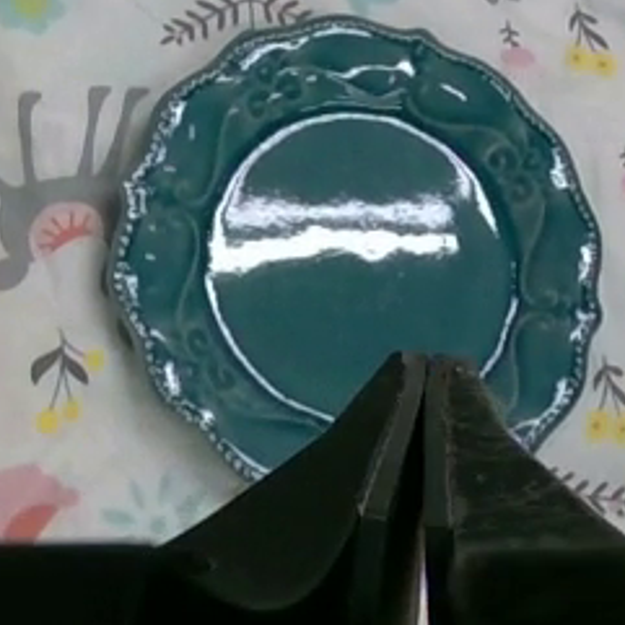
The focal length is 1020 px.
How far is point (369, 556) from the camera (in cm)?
7.9
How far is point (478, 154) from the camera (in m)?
0.448
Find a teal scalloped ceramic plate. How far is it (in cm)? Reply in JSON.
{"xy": [343, 200], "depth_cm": 42.3}
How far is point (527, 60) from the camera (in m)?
0.478
